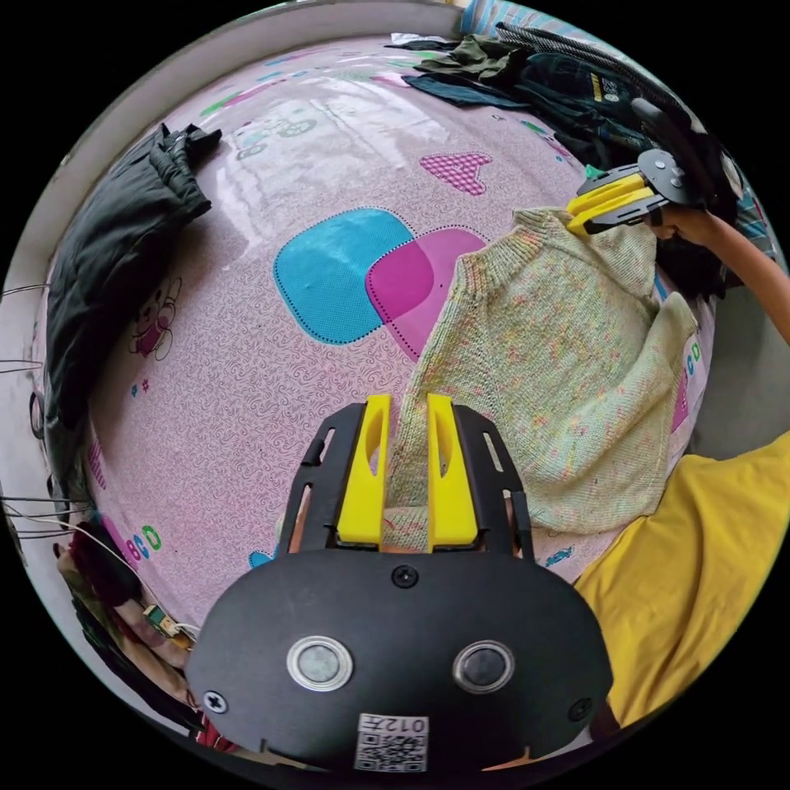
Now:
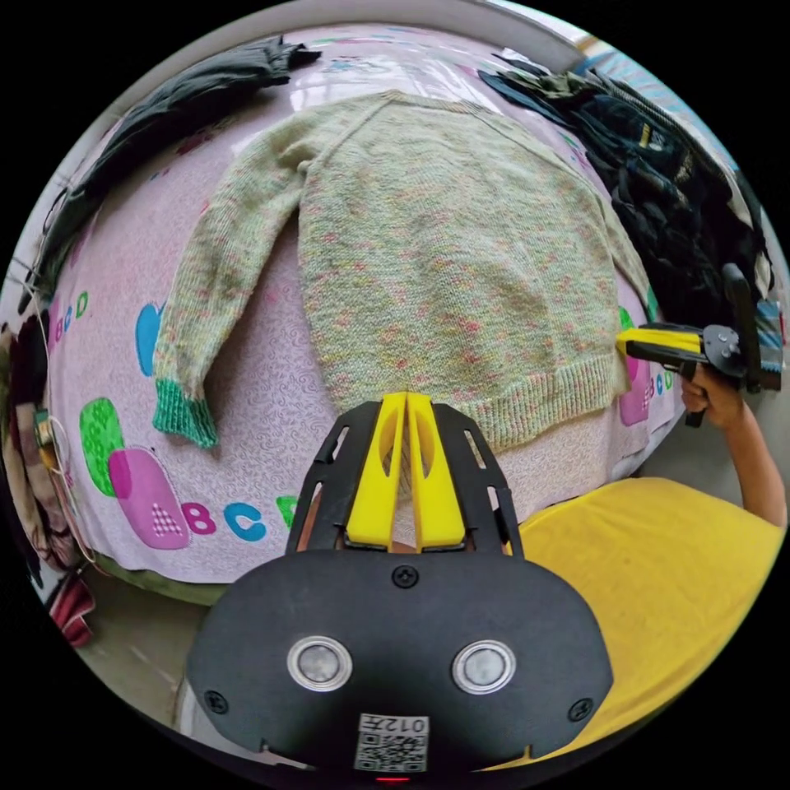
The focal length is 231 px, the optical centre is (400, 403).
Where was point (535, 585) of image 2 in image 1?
on the gripper
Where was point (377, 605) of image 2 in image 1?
on the gripper
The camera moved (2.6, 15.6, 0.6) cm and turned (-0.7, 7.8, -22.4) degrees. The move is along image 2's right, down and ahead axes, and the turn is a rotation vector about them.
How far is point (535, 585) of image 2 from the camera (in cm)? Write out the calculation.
In image 1: it moves with the camera, so can't triangulate
Estimated depth ≈ 4.2 cm
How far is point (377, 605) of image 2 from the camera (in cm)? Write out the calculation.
In image 1: it moves with the camera, so can't triangulate
Estimated depth ≈ 4.0 cm
